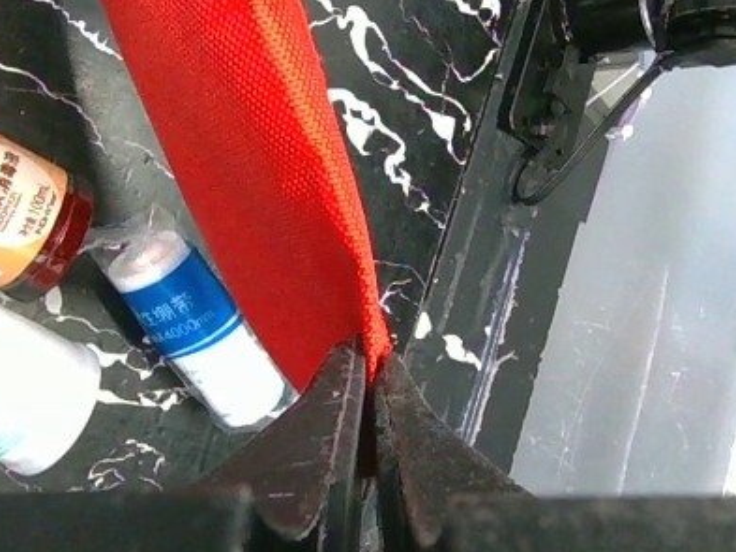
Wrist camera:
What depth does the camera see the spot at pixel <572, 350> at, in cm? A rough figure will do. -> 51 cm
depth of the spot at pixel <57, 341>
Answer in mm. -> 238 mm
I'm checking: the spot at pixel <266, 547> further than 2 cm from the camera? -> Yes
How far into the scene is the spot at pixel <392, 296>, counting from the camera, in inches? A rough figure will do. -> 15 in
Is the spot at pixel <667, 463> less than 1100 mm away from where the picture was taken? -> Yes
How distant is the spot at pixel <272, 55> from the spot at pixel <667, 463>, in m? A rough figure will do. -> 0.61 m
